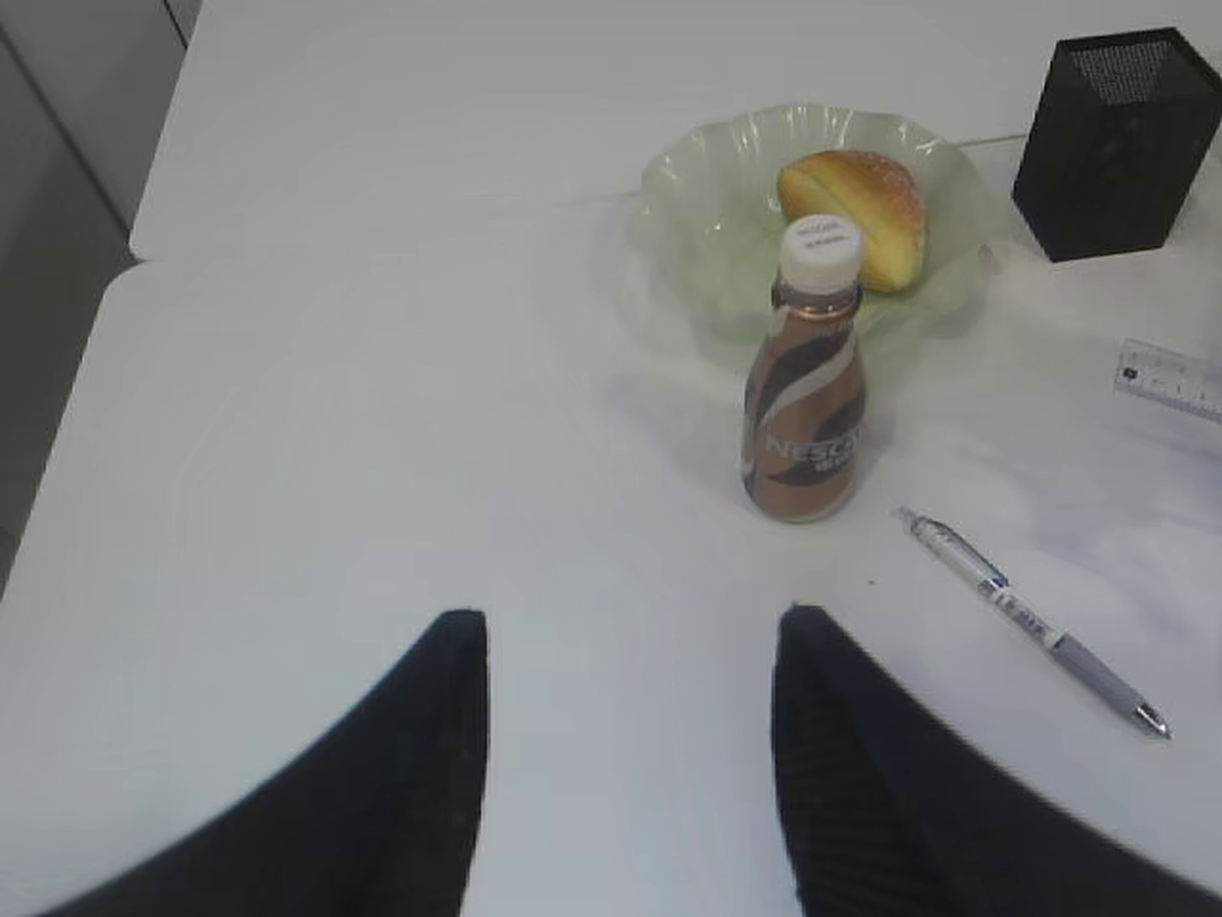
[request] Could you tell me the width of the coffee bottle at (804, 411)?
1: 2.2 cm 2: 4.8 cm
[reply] 2: 4.8 cm
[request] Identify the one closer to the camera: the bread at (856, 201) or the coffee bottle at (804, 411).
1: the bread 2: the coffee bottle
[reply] 2: the coffee bottle
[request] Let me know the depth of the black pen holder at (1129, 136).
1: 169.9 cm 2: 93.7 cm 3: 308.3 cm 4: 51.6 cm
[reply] 4: 51.6 cm
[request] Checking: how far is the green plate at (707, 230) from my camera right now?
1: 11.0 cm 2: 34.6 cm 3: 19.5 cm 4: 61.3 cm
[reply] 4: 61.3 cm
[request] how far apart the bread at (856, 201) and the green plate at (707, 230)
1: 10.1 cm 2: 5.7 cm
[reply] 1: 10.1 cm
